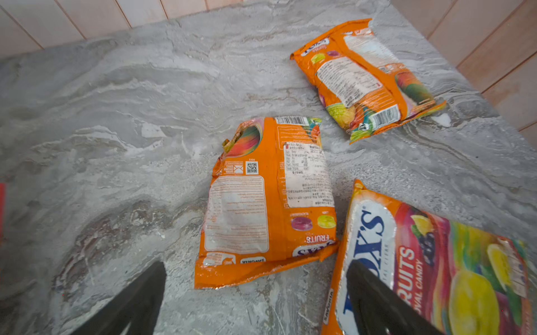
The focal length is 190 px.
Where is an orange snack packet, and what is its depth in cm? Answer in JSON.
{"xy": [269, 228], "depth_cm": 15.9}
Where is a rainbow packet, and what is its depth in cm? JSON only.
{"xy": [456, 270], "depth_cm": 14.3}
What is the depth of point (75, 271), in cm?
17.9
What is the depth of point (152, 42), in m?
0.307
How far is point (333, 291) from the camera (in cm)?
14.8
